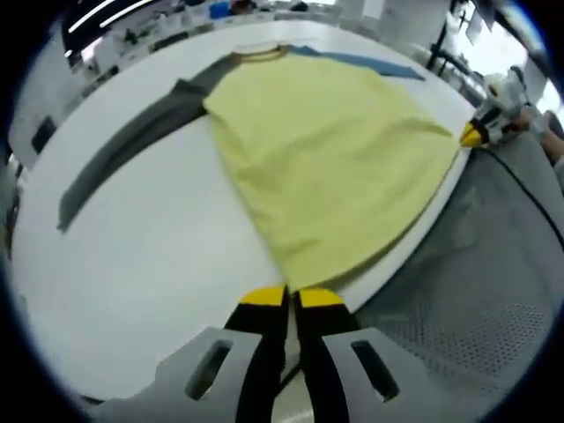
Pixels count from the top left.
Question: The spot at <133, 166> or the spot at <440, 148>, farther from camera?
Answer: the spot at <440, 148>

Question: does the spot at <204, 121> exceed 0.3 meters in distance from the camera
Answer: nope

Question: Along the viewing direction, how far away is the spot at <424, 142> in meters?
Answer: 0.203 meters

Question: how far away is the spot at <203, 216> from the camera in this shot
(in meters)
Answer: 0.142 meters

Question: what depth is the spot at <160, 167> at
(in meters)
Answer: 0.163 meters

